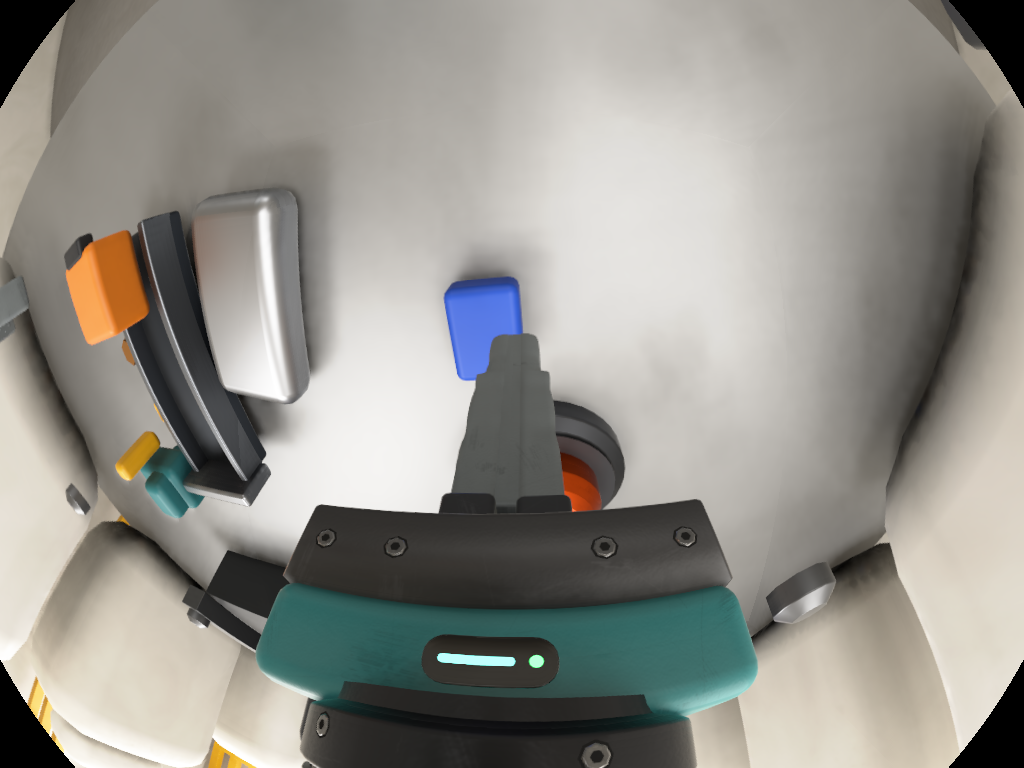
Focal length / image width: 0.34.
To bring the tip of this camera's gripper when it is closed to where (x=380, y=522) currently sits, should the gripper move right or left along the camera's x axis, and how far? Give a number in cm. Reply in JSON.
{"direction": "left", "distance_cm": 2.7}

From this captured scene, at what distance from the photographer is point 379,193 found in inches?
8.10

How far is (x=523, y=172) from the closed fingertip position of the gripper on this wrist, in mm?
125

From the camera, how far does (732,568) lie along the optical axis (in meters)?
0.472

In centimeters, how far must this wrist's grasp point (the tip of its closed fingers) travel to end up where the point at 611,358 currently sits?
12.7

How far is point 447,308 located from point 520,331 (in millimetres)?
50

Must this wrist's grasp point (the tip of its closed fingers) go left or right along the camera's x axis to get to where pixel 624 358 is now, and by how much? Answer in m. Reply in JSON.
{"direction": "right", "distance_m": 0.088}

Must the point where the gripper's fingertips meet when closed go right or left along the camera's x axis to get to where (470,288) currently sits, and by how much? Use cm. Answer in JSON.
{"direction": "left", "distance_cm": 2.8}

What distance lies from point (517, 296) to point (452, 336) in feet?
0.169

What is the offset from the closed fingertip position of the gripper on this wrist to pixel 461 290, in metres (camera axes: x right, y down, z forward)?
(-0.034, -0.043, 0.049)

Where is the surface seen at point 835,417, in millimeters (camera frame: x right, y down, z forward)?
(392, 41, 295)

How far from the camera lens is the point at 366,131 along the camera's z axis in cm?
18.1

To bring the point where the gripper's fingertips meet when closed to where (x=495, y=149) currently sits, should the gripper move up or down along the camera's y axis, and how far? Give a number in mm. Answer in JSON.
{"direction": "up", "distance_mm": 135}

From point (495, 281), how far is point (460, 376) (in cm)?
7.2

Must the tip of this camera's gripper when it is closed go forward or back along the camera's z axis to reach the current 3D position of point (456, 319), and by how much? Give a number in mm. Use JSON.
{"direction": "forward", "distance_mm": 57}

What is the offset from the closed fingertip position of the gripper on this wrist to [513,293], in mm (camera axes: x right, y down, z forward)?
(-1, -40, 48)

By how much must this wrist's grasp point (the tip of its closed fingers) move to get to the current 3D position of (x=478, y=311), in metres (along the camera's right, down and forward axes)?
(-0.023, -0.030, 0.053)

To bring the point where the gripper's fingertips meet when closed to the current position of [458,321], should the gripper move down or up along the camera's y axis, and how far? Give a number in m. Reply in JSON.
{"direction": "up", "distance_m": 0.025}

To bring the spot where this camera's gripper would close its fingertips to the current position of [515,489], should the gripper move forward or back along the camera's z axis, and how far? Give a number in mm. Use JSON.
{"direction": "back", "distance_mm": 86}

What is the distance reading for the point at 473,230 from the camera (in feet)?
0.724
